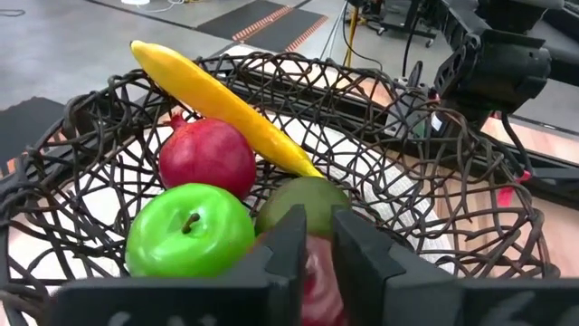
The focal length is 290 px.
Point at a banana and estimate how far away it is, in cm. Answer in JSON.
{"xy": [218, 100], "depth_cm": 25.6}
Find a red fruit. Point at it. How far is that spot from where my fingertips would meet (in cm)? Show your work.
Where the fingertips would meet: pixel (319, 216), depth: about 11.0 cm
Red fruit: pixel (206, 157), depth: about 22.3 cm
Forward = object depth - fingertip depth = 22.3 - 11.0 = 11.3 cm
Right of the fingertips: about -7.5 cm
Down from the fingertips: about -2.6 cm
Distance = sqrt(forward^2 + right^2 + down^2) = sqrt(11.3^2 + (-7.5)^2 + (-2.6)^2) = 13.8 cm
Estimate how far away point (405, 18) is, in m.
3.41
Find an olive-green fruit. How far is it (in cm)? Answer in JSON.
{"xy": [308, 192], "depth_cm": 21.4}
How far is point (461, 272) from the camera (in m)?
0.20
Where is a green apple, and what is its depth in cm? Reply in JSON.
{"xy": [188, 230], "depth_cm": 17.3}
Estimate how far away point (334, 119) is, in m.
0.39
